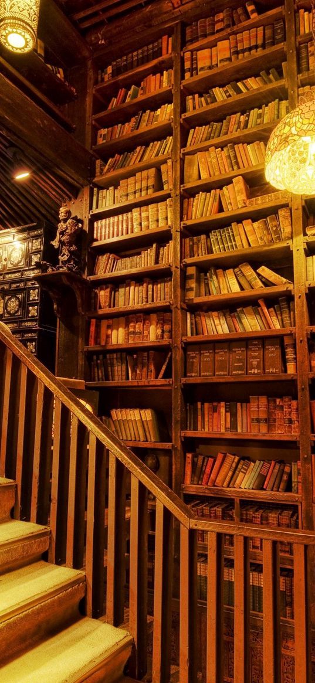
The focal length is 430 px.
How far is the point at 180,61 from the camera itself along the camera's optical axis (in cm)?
343

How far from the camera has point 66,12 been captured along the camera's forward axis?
375 centimetres

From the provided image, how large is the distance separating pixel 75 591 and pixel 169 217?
255 cm

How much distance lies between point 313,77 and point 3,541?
3.25 m

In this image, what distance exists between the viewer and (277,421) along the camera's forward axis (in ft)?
8.91

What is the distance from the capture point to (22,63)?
329 cm

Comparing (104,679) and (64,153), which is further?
(64,153)

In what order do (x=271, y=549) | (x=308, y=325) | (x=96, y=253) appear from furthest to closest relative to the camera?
(x=96, y=253)
(x=308, y=325)
(x=271, y=549)

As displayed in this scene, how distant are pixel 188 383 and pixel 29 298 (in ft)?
7.41

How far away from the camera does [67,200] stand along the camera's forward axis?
154 inches

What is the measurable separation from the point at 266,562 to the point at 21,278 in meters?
3.95

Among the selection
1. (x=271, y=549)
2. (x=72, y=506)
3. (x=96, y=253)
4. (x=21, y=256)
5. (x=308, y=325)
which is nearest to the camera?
(x=271, y=549)

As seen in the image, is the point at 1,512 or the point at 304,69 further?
the point at 304,69

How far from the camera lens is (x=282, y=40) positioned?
3.02 metres

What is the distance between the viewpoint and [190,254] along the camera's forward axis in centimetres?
320

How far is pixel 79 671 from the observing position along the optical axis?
1.36m

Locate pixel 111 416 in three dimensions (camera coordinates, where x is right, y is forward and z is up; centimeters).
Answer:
(-36, 334, -59)

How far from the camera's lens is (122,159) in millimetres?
3693

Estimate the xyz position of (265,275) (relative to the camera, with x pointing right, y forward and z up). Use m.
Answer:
(0.73, 2.90, 0.45)

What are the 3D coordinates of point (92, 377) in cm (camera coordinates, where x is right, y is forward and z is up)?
(-53, 350, -29)

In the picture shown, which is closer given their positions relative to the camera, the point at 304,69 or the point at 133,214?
the point at 304,69

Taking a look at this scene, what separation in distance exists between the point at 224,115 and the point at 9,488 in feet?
9.96

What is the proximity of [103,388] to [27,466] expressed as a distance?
1.68m
